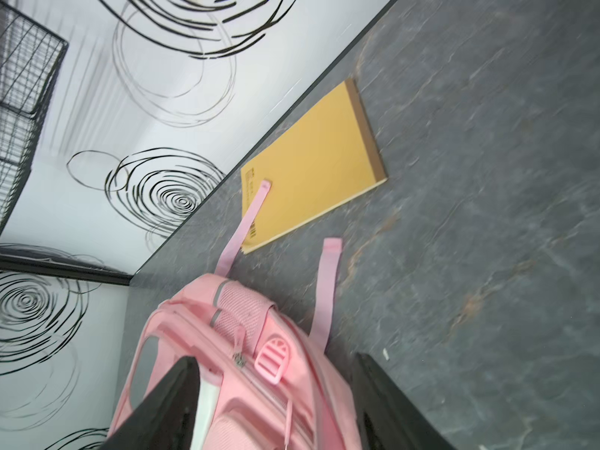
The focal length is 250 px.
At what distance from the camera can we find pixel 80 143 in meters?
0.46

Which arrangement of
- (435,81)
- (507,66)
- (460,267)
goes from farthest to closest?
(435,81), (507,66), (460,267)

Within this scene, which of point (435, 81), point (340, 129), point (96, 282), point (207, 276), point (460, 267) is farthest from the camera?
point (96, 282)

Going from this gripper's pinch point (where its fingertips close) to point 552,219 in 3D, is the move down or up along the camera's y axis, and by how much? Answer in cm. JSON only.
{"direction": "up", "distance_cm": 5.4}

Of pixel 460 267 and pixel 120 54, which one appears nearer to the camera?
pixel 460 267

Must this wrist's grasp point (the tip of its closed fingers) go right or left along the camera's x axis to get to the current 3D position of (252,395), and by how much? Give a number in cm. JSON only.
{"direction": "left", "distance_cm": 4.1}

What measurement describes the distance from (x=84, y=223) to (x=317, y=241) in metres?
0.67

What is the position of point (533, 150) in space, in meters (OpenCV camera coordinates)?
(0.187, -0.057, 0.226)

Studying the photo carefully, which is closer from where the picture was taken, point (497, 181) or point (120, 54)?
point (497, 181)

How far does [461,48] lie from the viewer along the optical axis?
0.944ft

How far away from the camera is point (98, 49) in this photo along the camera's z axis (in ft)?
1.14

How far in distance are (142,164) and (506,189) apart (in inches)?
24.07

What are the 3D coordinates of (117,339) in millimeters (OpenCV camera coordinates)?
(-583, 344, 744)

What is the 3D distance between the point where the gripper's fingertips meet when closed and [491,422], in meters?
0.20

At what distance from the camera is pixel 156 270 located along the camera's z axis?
675 millimetres

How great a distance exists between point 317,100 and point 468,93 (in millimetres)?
214

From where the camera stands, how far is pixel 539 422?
0.18 metres

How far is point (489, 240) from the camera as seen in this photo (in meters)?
0.23

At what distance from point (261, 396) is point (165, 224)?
57.6 cm

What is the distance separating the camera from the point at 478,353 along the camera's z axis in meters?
0.21

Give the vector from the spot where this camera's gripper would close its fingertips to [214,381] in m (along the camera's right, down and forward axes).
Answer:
(-0.093, 0.128, 0.202)

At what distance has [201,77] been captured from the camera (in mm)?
418

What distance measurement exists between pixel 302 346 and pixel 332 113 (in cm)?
29.8

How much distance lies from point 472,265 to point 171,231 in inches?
28.21

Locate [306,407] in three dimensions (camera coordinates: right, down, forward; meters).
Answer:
(0.005, 0.161, 0.239)

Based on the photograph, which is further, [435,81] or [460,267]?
[435,81]

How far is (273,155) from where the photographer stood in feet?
1.47
